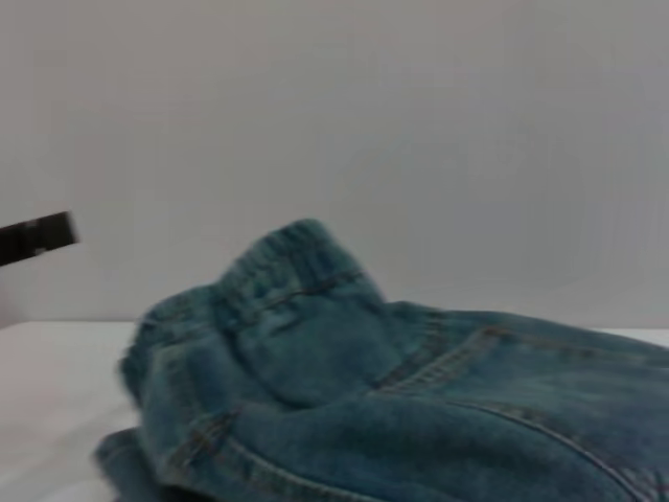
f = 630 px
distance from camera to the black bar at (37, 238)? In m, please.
0.32 m
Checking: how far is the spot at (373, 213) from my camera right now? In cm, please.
47 cm
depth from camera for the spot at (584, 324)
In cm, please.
42 cm
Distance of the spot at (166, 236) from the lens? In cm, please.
58 cm
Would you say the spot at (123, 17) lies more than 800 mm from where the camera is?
no
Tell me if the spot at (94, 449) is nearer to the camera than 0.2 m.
no
